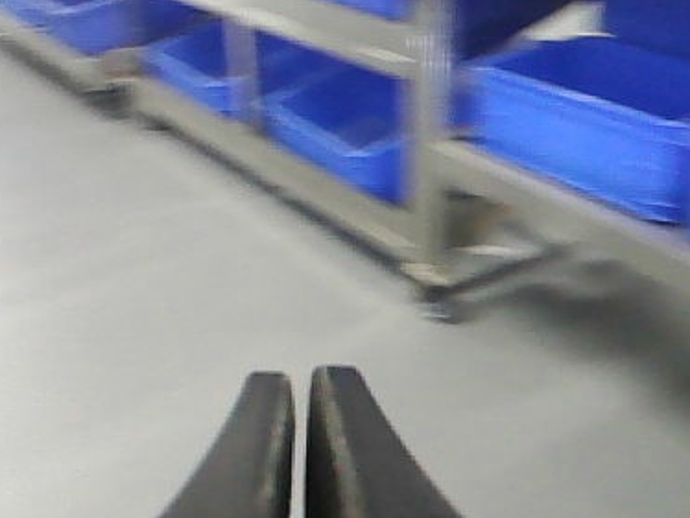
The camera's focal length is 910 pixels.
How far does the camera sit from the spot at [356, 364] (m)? about 1.70m
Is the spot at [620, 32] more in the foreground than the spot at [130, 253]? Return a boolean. true
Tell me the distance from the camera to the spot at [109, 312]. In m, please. about 1.87m
